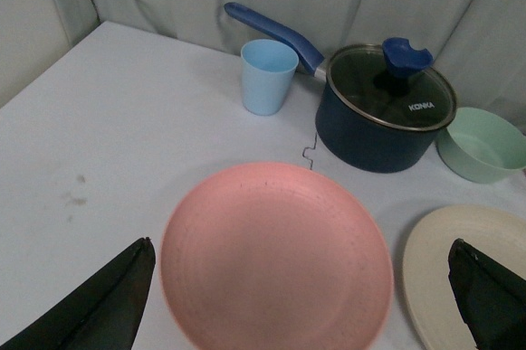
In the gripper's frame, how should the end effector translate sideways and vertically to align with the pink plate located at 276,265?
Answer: 0.007 m to the right, then 0.203 m down
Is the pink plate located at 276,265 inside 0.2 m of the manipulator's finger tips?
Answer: Nope
